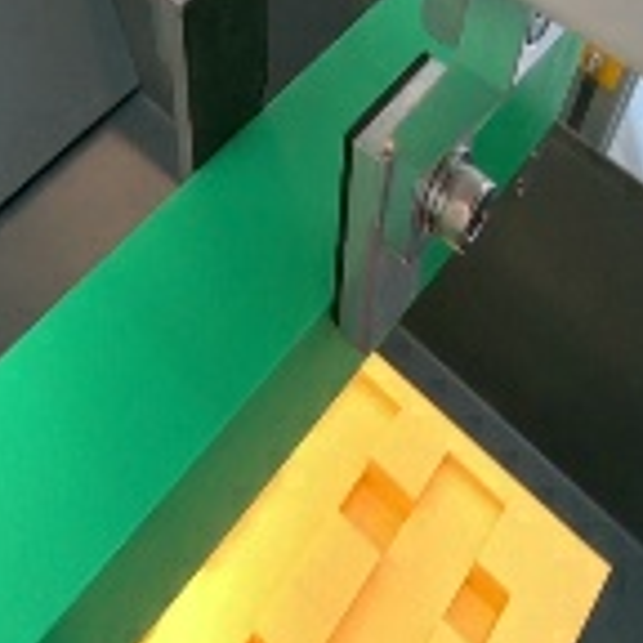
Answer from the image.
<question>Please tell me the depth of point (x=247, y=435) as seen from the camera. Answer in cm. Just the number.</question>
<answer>14.2</answer>
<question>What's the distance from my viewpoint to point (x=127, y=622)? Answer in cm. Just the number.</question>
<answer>13.5</answer>
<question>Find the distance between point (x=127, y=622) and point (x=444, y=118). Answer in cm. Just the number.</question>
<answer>9.4</answer>
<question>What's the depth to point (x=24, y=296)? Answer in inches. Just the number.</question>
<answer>19.6</answer>
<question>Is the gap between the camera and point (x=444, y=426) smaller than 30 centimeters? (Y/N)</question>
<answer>N</answer>
